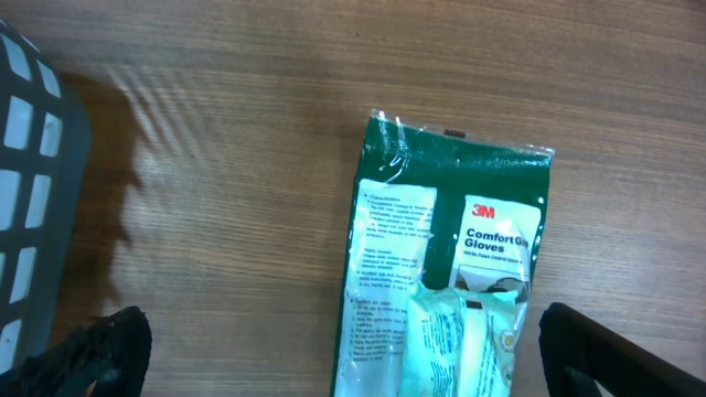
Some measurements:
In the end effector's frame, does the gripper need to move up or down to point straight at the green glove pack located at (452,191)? Down.
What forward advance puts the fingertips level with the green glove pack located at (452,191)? 14.3 centimeters.
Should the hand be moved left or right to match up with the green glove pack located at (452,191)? Right.
